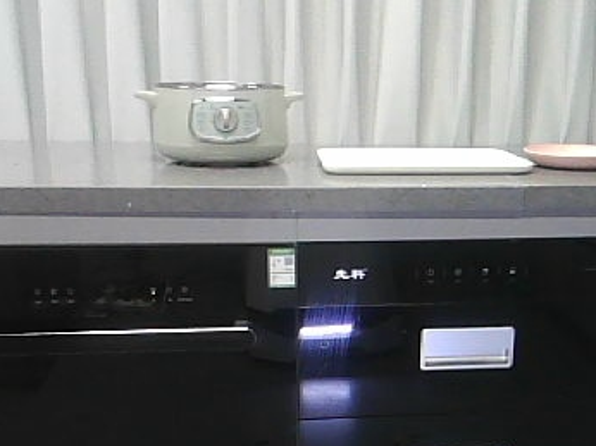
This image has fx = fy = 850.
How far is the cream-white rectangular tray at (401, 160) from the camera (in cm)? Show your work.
Real size ~ 38.5 cm
Edges: (319, 160), (529, 160)
Apparent size = 529 - 319 = 210 px
Depth = focal length * real size / apparent size = 850 * 38.5 / 210 = 155.8 cm
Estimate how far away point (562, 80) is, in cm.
196.5
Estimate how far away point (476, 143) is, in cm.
200.3
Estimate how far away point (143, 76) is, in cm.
184.9
